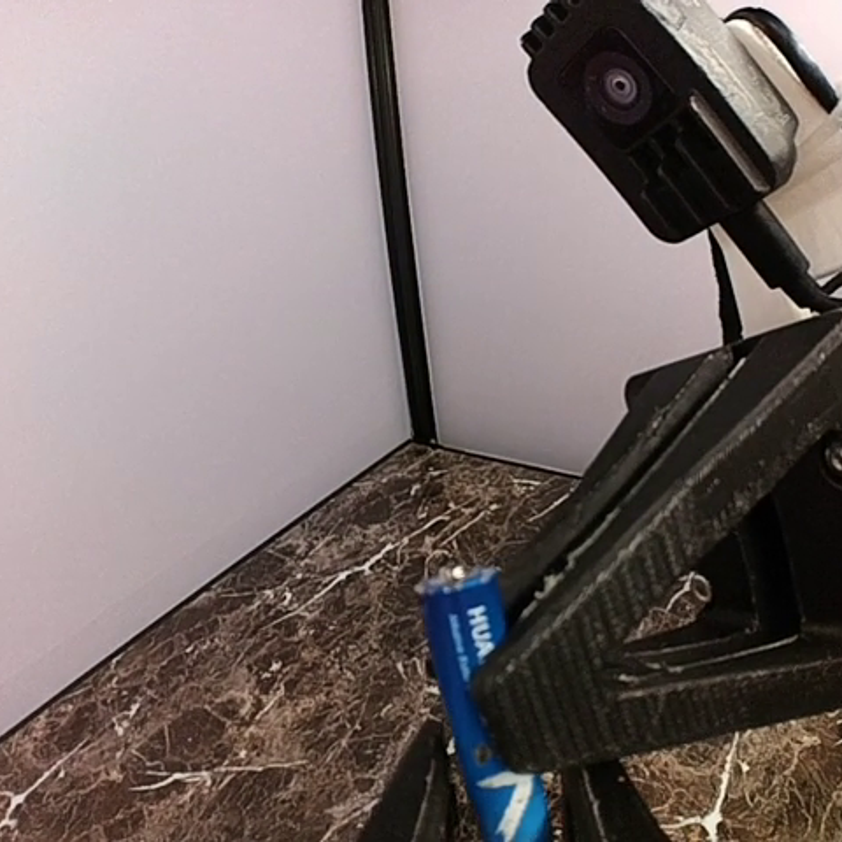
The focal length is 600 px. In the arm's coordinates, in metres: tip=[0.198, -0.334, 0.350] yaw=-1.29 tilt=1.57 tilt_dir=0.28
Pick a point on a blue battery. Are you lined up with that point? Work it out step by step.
Blue battery: pixel (463, 609)
Going straight down, the gripper lands at: (508, 742)
Error right in the picture ~ -0.003 m
Error up in the picture ~ -0.005 m (measured parallel to the ground, though from here the point appears above the landing spot)
Picture right, in the arm's axes = (cos(yaw), sin(yaw)) = (cos(-1.29), sin(-1.29)) = (0.277, -0.961)
Picture up, in the arm's axes = (-sin(yaw), cos(yaw)) = (0.961, 0.277)
Move = error right * picture right + error up * picture up = -0.003 * (0.277, -0.961) + (-0.005) * (0.961, 0.277) = (-0.006, 0.001) m
New position = tip + move = (0.198, -0.334) + (-0.006, 0.001) = (0.192, -0.333) m
Distance to move = sqrt((-0.006)**2 + 0.001**2) = 0.006 m
Lined up (within 0.02 m)? 0.006 < 0.02, so yes
